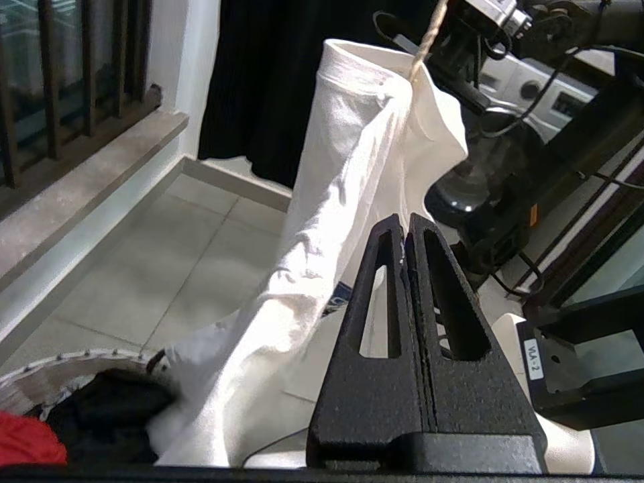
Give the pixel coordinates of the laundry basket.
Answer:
(35,385)

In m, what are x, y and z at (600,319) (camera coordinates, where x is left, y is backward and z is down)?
(-0.241, -0.356, 0.068)

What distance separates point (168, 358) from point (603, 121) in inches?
24.98

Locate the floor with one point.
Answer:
(157,268)

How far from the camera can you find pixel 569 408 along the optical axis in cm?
32.1

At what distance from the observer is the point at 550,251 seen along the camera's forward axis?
1465 millimetres

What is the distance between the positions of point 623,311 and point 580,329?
0.038 meters

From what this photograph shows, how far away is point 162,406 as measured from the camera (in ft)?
2.119

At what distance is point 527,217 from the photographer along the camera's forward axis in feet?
1.910

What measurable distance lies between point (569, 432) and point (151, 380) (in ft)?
1.804

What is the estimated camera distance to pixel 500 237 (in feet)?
1.963

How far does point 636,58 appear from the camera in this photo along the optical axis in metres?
0.421

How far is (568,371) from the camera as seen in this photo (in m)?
0.342

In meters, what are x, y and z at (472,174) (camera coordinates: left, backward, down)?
(-0.468, -1.325, -0.210)

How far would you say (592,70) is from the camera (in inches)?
41.10

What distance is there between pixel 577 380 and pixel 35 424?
2.091 ft
